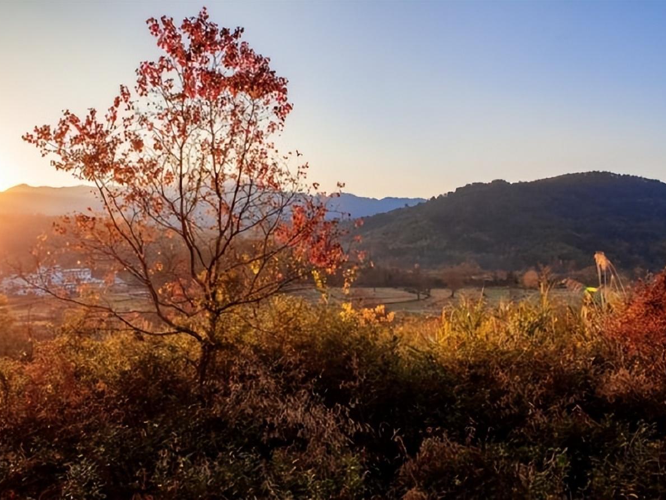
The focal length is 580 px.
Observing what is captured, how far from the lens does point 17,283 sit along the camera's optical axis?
18.1ft

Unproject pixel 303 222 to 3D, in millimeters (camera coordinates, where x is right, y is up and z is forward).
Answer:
(-274, 259, 5476)

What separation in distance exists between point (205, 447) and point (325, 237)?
2.17m

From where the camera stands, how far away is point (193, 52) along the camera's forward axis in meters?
5.08

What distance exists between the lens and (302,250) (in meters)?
5.59

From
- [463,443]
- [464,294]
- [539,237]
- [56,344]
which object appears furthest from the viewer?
[539,237]

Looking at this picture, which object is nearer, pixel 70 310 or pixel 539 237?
pixel 70 310

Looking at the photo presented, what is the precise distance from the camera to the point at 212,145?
5387 millimetres

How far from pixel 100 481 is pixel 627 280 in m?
6.45

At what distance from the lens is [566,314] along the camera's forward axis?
286 inches

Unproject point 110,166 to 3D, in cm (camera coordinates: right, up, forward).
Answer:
(-197, 74, 523)

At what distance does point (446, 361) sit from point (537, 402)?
0.94m

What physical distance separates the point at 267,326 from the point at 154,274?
1242 millimetres

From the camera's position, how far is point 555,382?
16.4ft

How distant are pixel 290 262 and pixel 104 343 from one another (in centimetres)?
200

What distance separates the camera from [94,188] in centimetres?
541

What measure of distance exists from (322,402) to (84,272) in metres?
2.82

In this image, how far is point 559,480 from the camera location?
3577 mm

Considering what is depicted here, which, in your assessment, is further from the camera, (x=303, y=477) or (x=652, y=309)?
(x=652, y=309)

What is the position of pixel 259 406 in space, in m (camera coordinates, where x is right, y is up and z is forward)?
(-0.57, -1.23, 4.57)

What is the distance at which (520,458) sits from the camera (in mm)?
4029

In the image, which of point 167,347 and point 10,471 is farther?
point 167,347

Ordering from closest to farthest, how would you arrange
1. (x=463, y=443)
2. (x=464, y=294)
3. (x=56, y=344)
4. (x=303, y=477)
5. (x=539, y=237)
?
(x=303, y=477), (x=463, y=443), (x=56, y=344), (x=464, y=294), (x=539, y=237)
